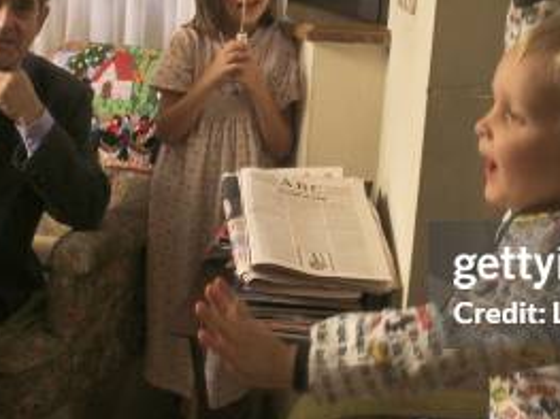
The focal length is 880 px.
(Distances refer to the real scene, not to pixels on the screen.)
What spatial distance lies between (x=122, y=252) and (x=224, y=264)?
59cm

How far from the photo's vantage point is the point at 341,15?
2.26 metres

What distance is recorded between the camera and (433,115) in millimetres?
1337

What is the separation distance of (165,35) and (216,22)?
516mm

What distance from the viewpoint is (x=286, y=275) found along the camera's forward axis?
1332 mm

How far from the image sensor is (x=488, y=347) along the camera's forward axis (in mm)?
811

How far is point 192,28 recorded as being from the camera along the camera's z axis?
2.26 m

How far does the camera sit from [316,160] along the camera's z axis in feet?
6.85

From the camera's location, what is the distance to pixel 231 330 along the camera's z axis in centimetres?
85

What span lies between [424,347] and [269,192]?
801 millimetres

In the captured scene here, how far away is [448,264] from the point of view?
1345 millimetres

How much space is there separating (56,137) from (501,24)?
0.91 meters

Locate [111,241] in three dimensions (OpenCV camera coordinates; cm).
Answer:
(-37, 7, 198)

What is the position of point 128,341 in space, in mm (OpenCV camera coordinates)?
(-381, 330, 2268)

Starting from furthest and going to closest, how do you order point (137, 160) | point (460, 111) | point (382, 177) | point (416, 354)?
point (137, 160) > point (382, 177) > point (460, 111) > point (416, 354)

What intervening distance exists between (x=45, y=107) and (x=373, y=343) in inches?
48.7

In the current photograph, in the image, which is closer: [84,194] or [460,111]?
[460,111]

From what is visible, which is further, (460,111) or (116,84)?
(116,84)

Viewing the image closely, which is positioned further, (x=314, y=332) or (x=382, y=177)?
(x=382, y=177)

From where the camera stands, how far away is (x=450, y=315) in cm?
82

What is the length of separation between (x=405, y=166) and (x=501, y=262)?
66cm

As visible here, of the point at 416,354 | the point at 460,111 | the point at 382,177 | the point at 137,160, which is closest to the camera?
the point at 416,354

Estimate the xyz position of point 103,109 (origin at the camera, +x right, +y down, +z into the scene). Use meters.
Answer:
(-0.50, -0.29, 2.51)
